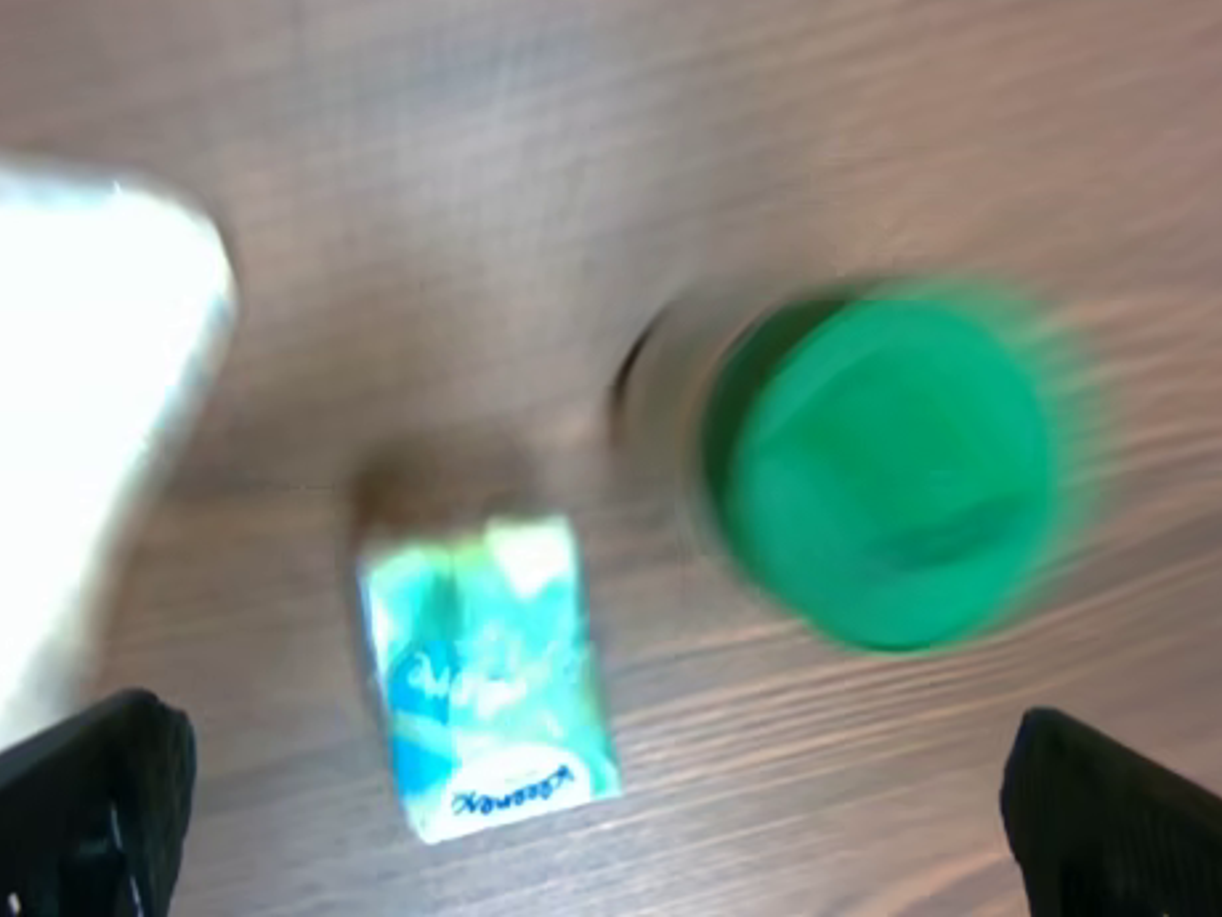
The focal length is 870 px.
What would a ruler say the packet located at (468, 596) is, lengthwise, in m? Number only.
0.072
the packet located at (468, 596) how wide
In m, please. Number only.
0.049
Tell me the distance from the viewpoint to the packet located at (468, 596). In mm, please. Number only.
197
